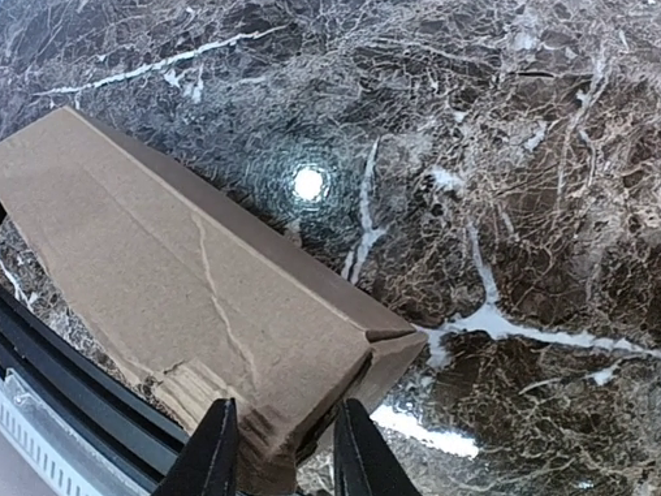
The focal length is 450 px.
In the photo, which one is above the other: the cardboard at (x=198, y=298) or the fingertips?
In the photo, the cardboard at (x=198, y=298) is above the fingertips.

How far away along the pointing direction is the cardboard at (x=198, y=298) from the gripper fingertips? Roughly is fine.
About 3 centimeters, forward only.

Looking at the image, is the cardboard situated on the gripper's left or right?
It's left for the cardboard.

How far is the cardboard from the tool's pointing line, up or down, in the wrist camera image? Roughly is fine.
1 centimeter up in the wrist view.

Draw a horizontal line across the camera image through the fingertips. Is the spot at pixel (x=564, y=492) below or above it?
In the camera image, the spot at pixel (x=564, y=492) is below the fingertips.

